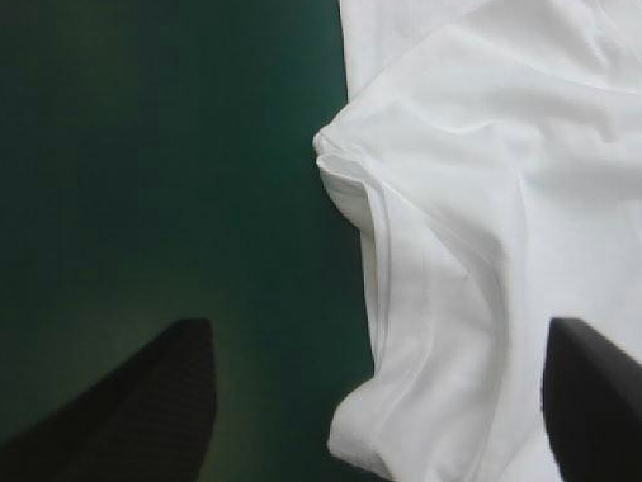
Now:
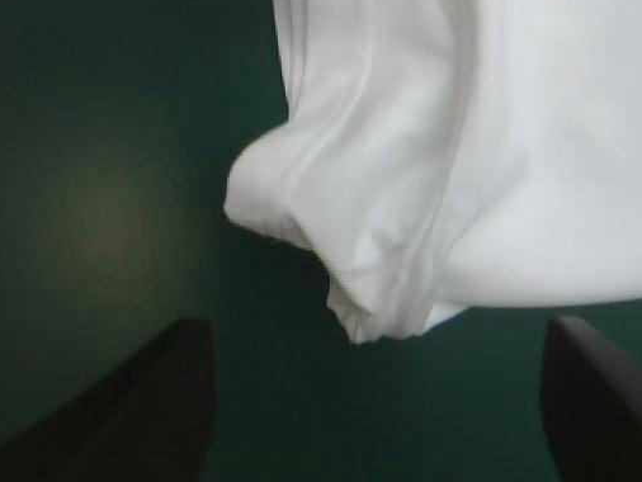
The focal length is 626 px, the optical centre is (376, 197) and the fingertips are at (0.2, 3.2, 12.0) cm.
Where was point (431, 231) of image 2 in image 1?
[479, 469]
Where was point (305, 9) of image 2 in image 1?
[387, 297]
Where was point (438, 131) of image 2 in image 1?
[483, 386]
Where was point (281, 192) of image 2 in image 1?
[370, 434]
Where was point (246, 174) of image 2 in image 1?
[345, 418]
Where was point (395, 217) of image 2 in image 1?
[452, 456]
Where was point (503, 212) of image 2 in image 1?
[533, 449]
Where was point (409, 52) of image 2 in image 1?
[460, 327]
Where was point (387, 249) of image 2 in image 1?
out of view
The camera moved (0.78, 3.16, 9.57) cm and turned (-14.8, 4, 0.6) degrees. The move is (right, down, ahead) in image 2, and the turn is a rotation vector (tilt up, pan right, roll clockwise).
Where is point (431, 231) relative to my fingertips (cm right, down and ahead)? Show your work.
Match in image 1: (479, 469)
Lens distortion: small
Without the rotation = (479, 469) rotated by (14.8, -4, -0.6) degrees = (430, 290)
Parallax in y = 290 - 231 = 59 px
Pixels from centre = 290 - 197 = 93 px
Depth = (focal length · move down - pixels from centre · move ahead) / parallax = (626 · 3.16 - 93 · 9.57) / 59 = (1978.16 - 890.01) / 59 = 1088.15 / 59 = 18.4 cm
Right of the camera = (x - centre x) · depth / focal length = (431 - 376) · 18.4 / 626 = 1.6 cm
Down from the camera = (y - centre y) · depth / focal length = (231 - 197) · 18.4 / 626 = 1.0 cm
From the fingertips = (right, down, depth) - fingertips = (1.6, 1.0, 18.4) - (0.2, 3.2, 12.0) = (1.4, -2.2, 6.4) cm
Is that point where the fingertips would close? no
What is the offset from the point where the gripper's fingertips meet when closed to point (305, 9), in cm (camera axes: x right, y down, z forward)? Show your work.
Match in image 1: (387, 297)
Lens distortion: small
Without the rotation = (387, 297) rotated by (14.8, -4, -0.6) degrees = (343, 134)
Parallax in y = 134 - 9 = 125 px
Pixels from centre = 134 - 197 = -63 px
Depth = (focal length · move down - pixels from centre · move ahead) / parallax = (626 · 3.16 - (-63) · 9.57) / 125 = (1978.16 - (-602.91)) / 125 = 2581.07 / 125 = 20.6 cm
Right of the camera = (x - centre x) · depth / focal length = (305 - 376) · 20.6 / 626 = -2.3 cm
Down from the camera = (y - centre y) · depth / focal length = (9 - 197) · 20.6 / 626 = -6.2 cm
From the fingertips = (right, down, depth) - fingertips = (-2.3, -6.2, 20.6) - (0.2, 3.2, 12.0) = (-2.5, -9.4, 8.6) cm
Is that point where the fingertips would close? no
